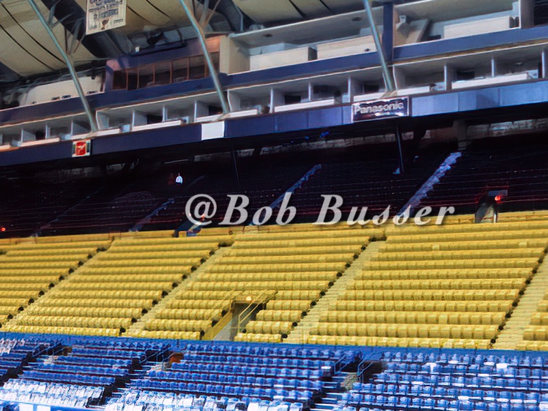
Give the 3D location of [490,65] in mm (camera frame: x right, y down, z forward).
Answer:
(7788, -5045, 27480)

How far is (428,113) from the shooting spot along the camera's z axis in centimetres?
2542

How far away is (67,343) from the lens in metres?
24.5

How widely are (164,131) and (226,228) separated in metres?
4.52

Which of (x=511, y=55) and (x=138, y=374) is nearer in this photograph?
(x=138, y=374)

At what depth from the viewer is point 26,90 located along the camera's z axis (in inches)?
1540

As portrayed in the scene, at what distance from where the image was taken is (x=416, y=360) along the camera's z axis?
57.9ft

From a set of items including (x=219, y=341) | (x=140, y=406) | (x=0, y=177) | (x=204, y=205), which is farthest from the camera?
(x=0, y=177)

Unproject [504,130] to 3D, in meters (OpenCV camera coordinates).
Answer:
(8.97, -2.92, 29.70)

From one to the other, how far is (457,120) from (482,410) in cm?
1673

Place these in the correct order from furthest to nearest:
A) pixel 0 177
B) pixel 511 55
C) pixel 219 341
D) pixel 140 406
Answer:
pixel 0 177, pixel 511 55, pixel 219 341, pixel 140 406

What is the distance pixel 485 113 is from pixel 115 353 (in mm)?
14205

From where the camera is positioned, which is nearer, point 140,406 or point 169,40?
point 140,406

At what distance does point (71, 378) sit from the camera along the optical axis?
2152 cm

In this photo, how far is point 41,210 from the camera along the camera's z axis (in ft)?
130

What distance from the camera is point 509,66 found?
27.5 metres

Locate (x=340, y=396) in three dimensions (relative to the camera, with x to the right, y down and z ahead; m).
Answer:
(1.49, 4.25, 17.18)

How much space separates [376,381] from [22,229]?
25.4m

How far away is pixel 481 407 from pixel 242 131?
54.8 feet

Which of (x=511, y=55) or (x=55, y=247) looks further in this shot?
(x=55, y=247)

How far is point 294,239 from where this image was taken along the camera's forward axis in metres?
27.7

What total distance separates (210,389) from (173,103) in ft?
56.8

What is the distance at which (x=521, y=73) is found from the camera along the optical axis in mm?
25878
